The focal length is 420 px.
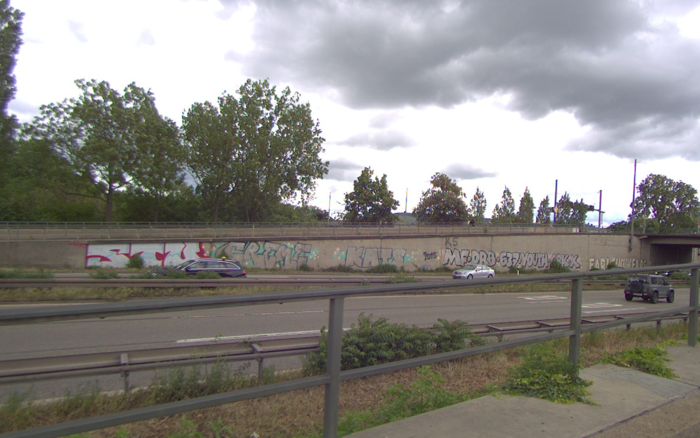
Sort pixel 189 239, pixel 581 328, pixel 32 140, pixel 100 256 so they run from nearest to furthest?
pixel 581 328 < pixel 100 256 < pixel 189 239 < pixel 32 140

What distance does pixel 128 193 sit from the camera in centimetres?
4460

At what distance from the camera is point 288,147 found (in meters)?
52.0

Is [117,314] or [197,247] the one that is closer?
[117,314]

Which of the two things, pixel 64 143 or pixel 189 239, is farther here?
pixel 64 143

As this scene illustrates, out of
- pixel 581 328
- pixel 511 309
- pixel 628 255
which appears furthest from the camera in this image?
pixel 628 255

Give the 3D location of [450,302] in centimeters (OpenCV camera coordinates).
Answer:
(482, 383, 1979)

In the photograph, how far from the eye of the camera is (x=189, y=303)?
15775 millimetres

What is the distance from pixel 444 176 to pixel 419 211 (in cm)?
605

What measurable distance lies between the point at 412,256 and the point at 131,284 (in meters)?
30.0

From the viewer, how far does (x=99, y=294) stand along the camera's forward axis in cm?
1563

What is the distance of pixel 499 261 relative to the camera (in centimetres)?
5017

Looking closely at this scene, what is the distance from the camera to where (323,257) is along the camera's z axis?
37412 mm

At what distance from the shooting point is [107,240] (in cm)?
2897

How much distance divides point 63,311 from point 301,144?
39.6 meters

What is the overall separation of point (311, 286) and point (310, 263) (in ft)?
54.5

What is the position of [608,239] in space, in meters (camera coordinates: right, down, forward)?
(40.73, 3.02, 64.65)

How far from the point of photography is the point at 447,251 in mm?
45319

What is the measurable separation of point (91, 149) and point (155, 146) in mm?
5207

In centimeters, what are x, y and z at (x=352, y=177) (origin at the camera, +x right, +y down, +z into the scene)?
(41, -512, 5393)

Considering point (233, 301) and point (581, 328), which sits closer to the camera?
point (581, 328)

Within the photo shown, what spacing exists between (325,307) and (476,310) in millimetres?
6334

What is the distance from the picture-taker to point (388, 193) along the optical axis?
5263 centimetres
